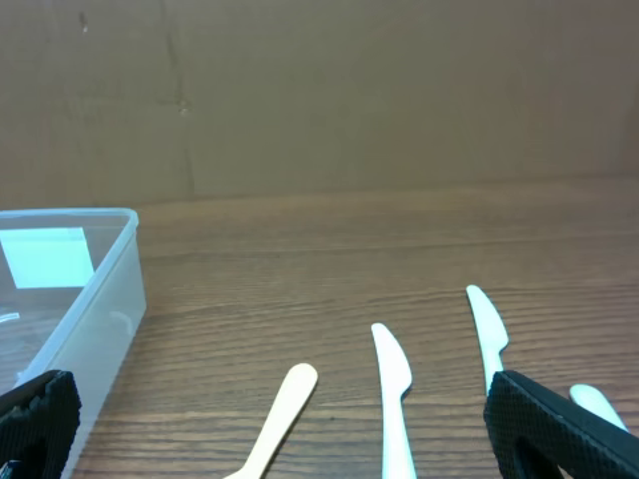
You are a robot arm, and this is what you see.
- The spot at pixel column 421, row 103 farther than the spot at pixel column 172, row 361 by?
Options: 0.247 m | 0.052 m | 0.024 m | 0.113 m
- 0.247 m
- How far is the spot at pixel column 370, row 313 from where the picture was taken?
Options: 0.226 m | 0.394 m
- 0.394 m
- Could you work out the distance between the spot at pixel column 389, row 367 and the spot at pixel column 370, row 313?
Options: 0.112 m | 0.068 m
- 0.068 m
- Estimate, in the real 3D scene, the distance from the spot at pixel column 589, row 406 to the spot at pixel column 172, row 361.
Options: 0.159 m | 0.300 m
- 0.300 m
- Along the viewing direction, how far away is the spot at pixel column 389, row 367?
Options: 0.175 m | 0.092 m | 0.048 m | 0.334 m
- 0.334 m
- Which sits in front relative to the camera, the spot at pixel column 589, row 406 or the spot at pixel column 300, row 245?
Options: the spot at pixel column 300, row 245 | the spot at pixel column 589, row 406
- the spot at pixel column 589, row 406
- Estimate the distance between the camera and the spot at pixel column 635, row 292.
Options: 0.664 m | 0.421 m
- 0.421 m
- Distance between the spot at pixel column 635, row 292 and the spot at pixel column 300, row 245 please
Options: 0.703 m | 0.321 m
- 0.321 m
